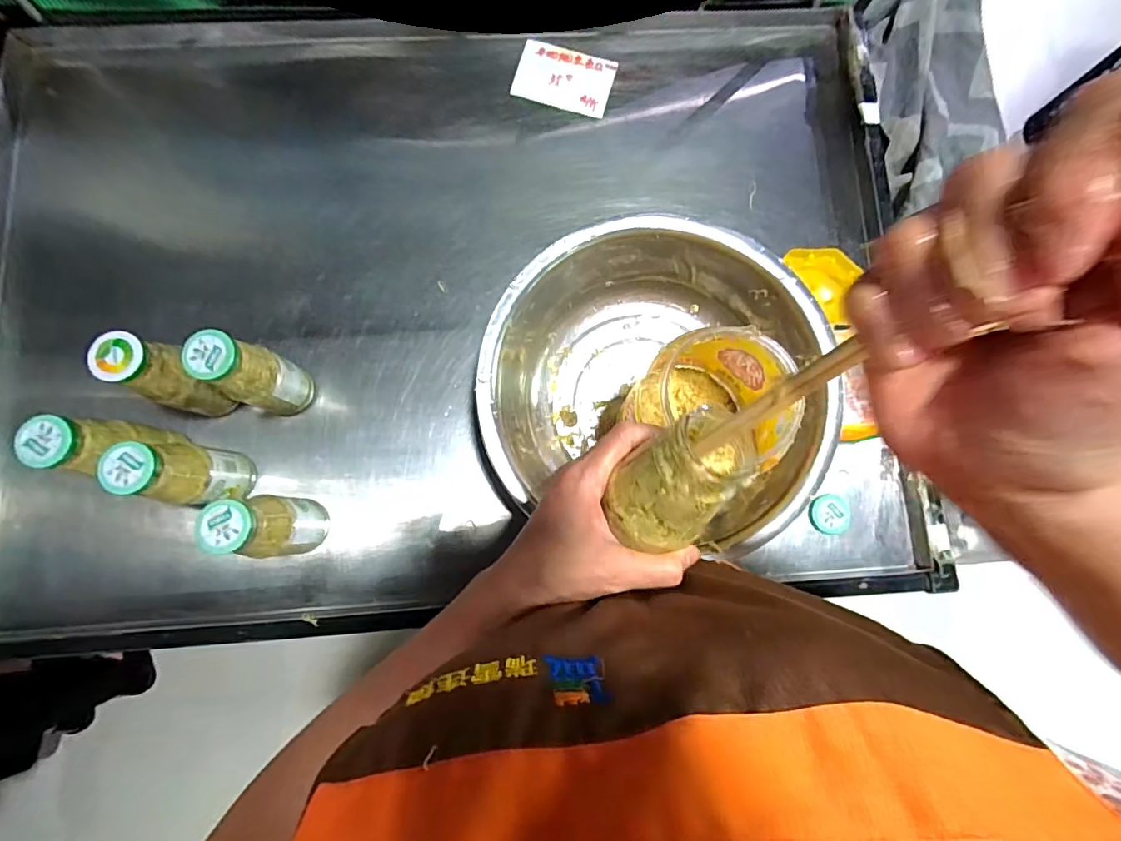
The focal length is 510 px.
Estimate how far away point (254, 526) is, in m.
0.52
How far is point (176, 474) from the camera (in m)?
0.52
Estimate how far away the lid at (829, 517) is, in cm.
63.8
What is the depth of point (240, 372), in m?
0.54
